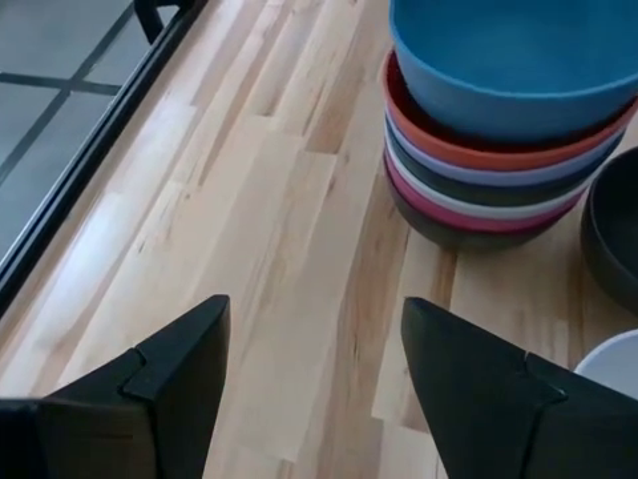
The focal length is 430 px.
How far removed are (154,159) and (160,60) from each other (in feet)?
0.566

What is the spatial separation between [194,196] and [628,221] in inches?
15.52

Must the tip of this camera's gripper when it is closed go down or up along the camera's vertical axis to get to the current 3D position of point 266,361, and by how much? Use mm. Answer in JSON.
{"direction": "down", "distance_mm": 81}

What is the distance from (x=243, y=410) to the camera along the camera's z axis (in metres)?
0.335

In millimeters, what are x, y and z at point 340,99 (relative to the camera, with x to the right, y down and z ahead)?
(25, -165, 511)

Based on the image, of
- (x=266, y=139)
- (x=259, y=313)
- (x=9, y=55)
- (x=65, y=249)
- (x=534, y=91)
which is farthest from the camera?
(x=9, y=55)

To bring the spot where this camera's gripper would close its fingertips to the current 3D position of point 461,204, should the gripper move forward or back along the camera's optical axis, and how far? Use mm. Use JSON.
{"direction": "forward", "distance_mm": 182}

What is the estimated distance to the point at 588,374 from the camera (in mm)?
269

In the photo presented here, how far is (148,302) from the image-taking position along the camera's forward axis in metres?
0.390

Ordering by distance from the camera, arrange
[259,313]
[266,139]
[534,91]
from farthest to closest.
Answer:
[266,139]
[259,313]
[534,91]

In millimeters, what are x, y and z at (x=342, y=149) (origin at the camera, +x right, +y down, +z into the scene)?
(24, -97, 469)

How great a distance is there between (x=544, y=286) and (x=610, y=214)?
0.248 ft

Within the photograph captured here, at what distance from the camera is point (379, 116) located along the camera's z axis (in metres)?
0.490

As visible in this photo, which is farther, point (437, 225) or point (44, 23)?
point (44, 23)

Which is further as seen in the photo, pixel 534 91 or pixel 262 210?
pixel 262 210

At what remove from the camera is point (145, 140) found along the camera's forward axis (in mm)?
502

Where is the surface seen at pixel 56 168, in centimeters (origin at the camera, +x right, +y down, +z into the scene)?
(-115.1, -31.2, 179.4)

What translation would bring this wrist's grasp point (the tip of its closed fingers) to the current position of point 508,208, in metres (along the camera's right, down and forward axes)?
(0.119, -0.040, 0.174)

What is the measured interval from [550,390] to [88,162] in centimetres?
52.1

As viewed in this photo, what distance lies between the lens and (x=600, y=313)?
1.169ft

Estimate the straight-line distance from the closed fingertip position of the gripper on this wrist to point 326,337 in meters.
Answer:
0.260

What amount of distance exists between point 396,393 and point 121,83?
7.195ft

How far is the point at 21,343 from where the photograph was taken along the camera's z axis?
0.377m

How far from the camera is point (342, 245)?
1.335 feet

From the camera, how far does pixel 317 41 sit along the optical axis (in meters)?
0.573

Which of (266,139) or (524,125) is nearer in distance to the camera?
(524,125)

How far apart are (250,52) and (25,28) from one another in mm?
2645
